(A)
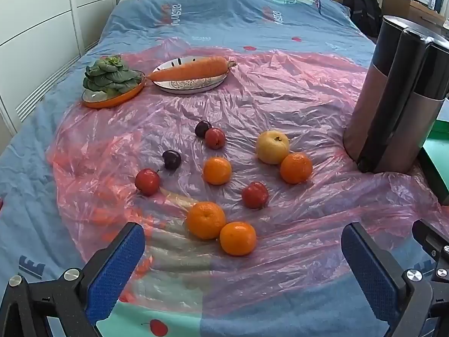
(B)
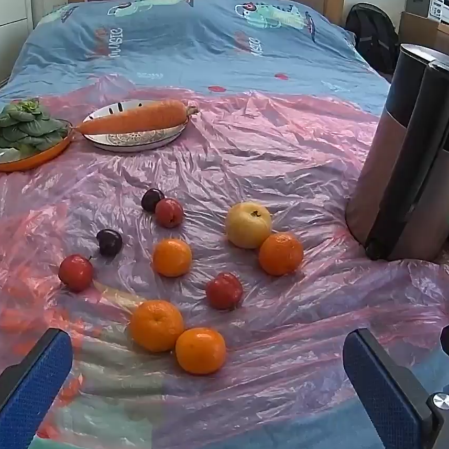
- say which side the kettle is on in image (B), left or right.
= right
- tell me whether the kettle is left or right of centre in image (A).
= right
